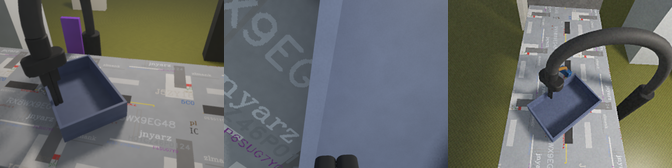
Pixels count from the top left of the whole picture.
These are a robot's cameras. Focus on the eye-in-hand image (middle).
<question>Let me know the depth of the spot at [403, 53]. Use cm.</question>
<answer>12.8 centimetres, roughly.</answer>
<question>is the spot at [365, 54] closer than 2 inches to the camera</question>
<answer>No</answer>
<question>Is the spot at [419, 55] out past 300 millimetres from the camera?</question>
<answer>No</answer>
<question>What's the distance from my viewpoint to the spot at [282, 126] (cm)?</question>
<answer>Looks like 15.3 centimetres.</answer>
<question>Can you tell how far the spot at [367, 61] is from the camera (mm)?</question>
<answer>129 millimetres from the camera.</answer>
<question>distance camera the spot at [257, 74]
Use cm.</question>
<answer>13.3 centimetres or so.</answer>
